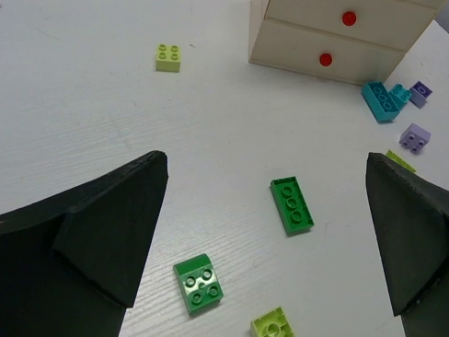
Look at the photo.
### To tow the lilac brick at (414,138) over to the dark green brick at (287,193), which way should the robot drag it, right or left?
left

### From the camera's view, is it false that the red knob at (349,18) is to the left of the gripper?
yes

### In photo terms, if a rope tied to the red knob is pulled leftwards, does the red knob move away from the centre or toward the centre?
toward the centre

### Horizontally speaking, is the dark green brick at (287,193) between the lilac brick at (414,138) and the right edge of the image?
no

